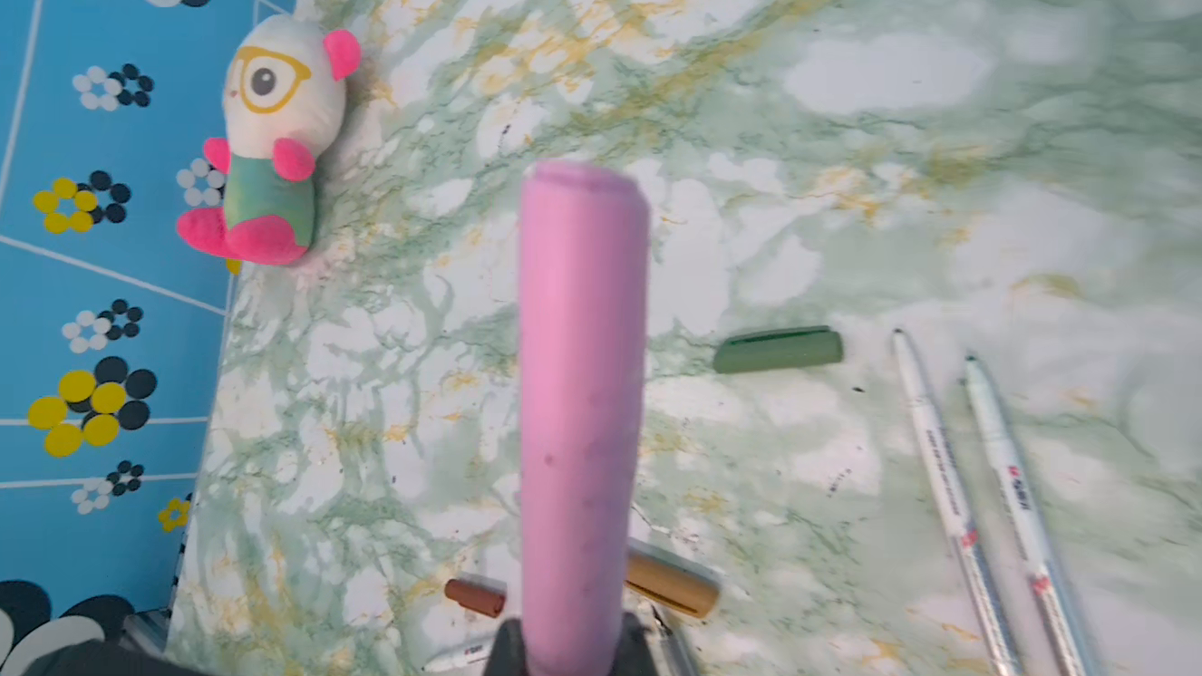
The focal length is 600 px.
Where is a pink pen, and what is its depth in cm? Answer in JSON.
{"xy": [576, 502], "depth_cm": 6.3}
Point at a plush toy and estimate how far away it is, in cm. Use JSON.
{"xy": [292, 63], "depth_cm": 47.3}
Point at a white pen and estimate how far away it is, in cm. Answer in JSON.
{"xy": [926, 419], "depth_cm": 24.3}
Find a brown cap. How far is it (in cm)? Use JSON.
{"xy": [473, 596], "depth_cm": 35.8}
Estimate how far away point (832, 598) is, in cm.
25.9
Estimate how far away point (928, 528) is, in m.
0.244
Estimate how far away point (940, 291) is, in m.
0.255
